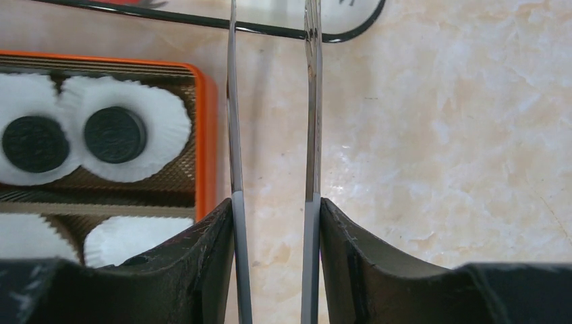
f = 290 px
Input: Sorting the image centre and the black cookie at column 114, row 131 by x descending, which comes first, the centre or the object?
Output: The centre.
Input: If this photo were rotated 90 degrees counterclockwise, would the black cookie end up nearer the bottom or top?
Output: Bottom.
